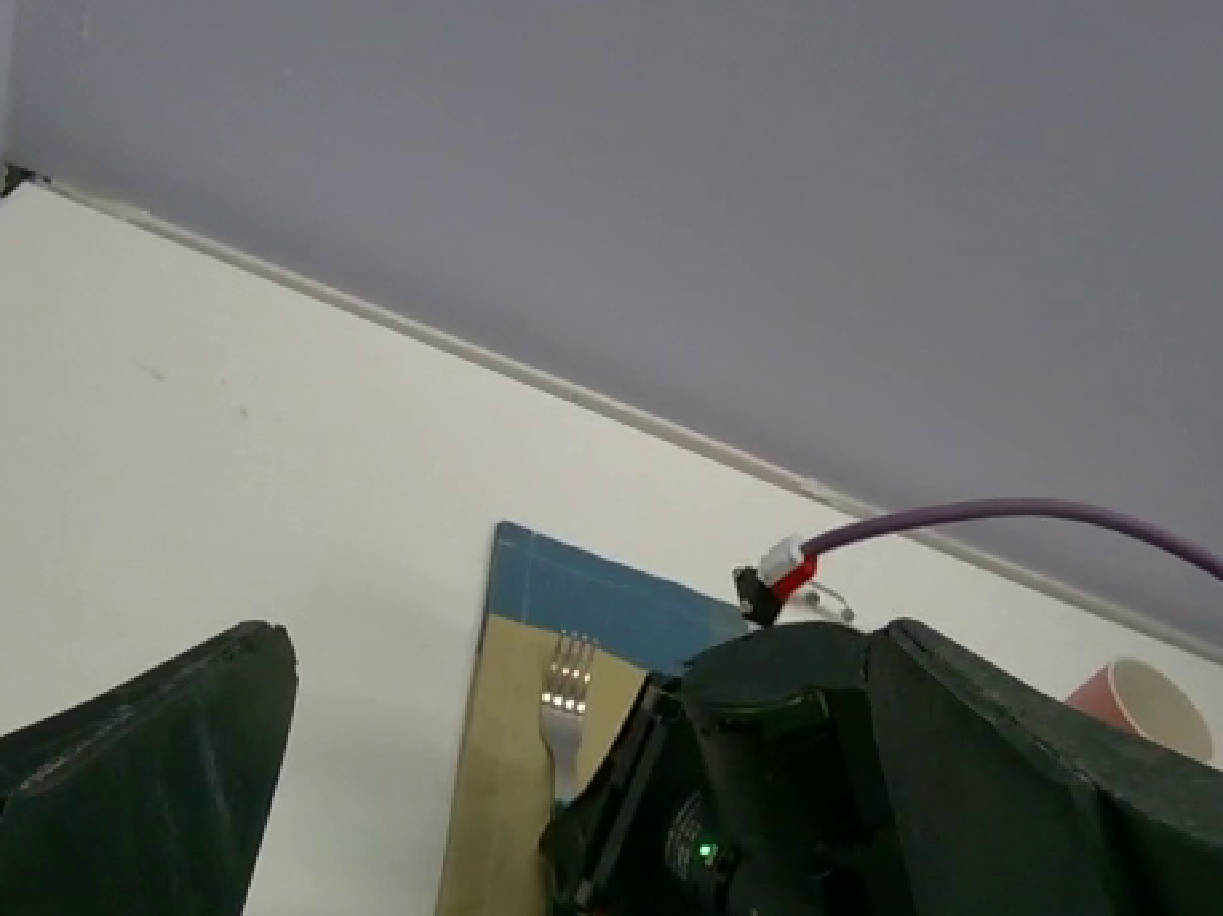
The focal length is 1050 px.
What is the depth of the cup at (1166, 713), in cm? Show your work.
True span ≈ 8.3 cm
Edge pixels: (1092, 676), (1212, 736)
Apparent span = √((1212 − 1092)² + (736 − 676)²) = 134 px
Depth = focal length × true span / apparent span = 1050 × 8.3 / 134 = 65.0 cm
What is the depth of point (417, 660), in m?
0.537
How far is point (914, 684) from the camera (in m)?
0.131
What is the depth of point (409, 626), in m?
0.549
